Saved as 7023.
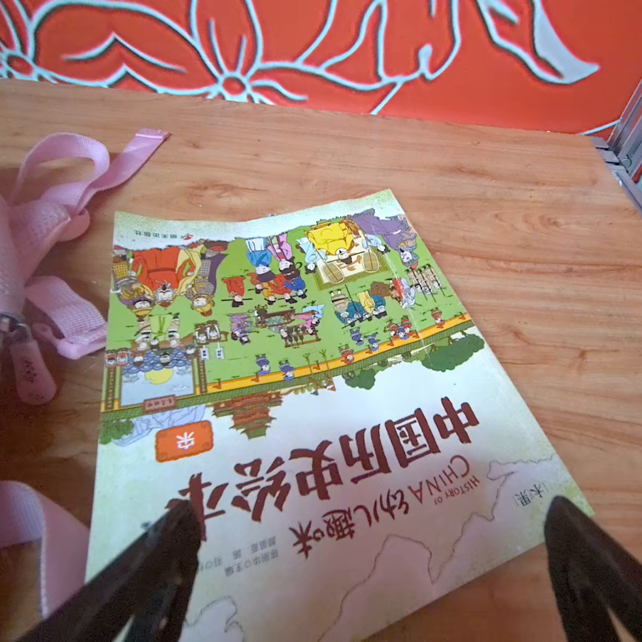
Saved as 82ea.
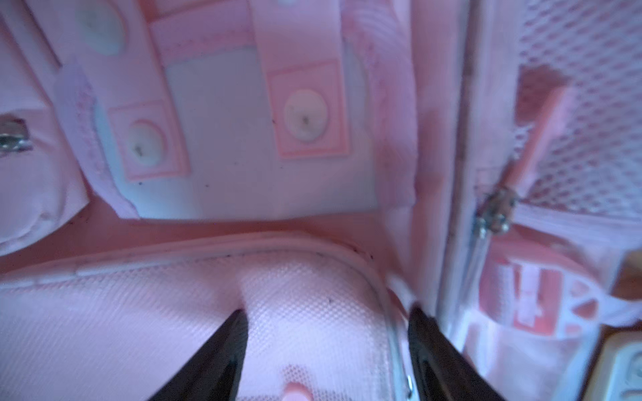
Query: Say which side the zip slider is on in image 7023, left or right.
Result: left
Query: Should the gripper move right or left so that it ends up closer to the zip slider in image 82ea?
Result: right
